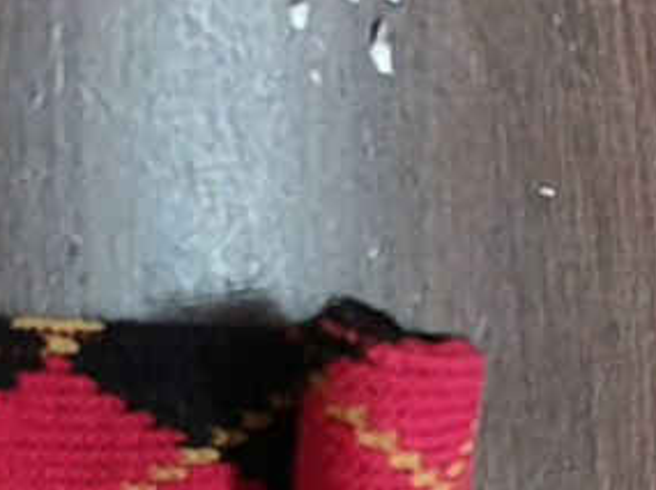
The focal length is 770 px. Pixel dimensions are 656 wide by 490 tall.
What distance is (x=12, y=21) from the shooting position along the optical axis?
75 mm

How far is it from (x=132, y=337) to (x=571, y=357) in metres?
0.074

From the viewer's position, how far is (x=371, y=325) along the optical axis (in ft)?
0.252

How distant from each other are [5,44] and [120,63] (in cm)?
1.3

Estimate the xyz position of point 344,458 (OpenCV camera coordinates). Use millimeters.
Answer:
(1, 20, 71)

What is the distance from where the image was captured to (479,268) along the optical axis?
109 millimetres

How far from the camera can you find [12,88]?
7.6 cm

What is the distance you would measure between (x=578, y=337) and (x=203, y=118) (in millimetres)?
71

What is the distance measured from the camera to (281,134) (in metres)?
0.093

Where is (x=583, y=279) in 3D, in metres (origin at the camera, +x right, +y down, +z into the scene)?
(0.042, 0.005, 0.122)

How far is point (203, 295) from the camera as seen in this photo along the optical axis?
0.285ft

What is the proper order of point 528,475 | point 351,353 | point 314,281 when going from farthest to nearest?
point 528,475
point 314,281
point 351,353

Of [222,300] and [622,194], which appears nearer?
[222,300]

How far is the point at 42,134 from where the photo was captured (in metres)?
0.077

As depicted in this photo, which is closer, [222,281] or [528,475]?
[222,281]

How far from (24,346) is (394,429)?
0.120 feet

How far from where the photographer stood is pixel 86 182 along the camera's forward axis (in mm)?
80

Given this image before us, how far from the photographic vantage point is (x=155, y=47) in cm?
8.4

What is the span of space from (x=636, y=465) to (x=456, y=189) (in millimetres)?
66

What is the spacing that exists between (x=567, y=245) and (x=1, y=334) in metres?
0.086

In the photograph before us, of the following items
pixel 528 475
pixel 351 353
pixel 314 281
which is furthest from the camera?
pixel 528 475

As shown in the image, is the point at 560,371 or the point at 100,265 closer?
the point at 100,265

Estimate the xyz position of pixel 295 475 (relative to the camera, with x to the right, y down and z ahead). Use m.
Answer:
(-0.003, 0.023, 0.075)
